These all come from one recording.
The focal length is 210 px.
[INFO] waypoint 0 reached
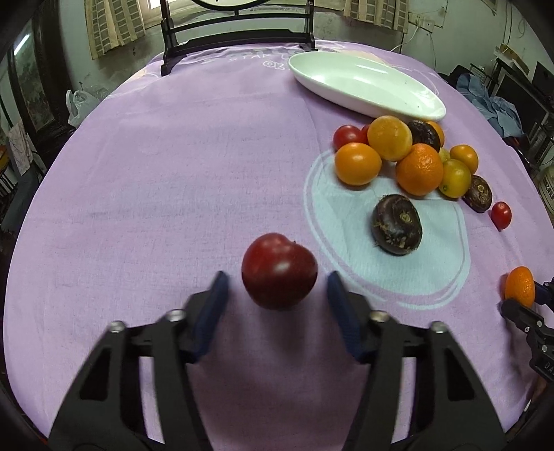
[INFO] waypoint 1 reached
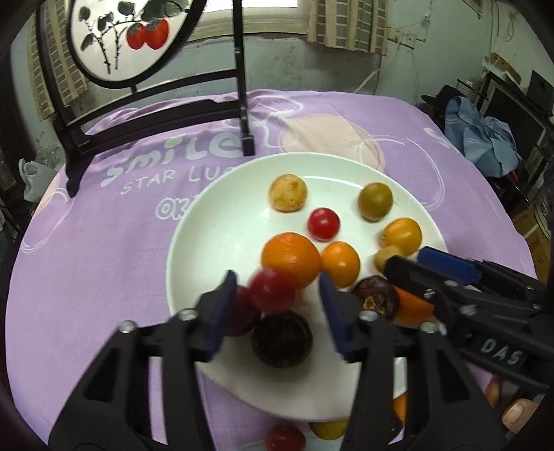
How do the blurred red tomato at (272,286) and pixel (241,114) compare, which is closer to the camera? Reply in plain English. The blurred red tomato at (272,286) is the nearer one.
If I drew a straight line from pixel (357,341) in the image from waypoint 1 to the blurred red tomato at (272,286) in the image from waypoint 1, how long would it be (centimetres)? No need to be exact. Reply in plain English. Just about 6 centimetres.
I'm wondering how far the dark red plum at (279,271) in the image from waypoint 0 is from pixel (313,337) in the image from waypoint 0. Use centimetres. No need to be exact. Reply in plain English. Approximately 5 centimetres.
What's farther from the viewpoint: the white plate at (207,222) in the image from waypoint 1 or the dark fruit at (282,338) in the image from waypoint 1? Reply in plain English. The white plate is the more distant one.
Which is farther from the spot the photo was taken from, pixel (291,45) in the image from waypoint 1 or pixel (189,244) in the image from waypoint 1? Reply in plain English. Pixel (291,45) in the image from waypoint 1.
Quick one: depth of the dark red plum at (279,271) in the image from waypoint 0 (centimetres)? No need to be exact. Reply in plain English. 9 centimetres or so.
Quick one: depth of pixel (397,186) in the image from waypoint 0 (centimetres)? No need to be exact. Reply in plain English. Estimated at 16 centimetres.
